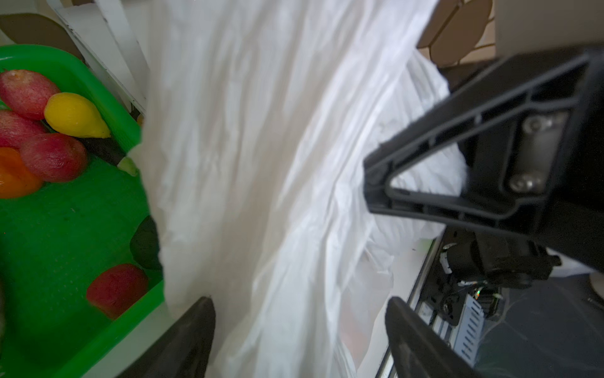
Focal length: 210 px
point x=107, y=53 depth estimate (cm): 23
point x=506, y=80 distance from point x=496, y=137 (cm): 2
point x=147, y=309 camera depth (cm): 20
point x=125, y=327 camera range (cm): 19
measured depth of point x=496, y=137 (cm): 8
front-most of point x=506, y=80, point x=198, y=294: point x=506, y=80
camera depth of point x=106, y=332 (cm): 19
